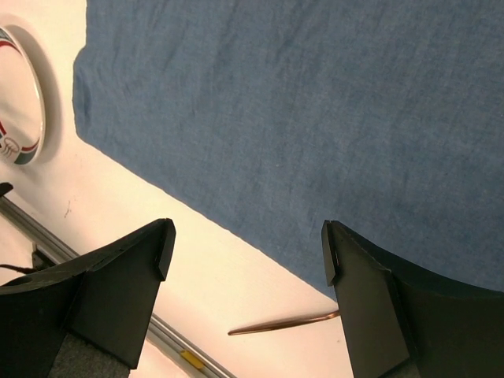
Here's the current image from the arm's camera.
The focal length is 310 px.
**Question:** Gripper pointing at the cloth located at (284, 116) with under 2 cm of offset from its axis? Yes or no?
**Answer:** no

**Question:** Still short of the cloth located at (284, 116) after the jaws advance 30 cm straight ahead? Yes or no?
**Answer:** no

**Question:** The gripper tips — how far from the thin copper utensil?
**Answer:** 19.1 cm

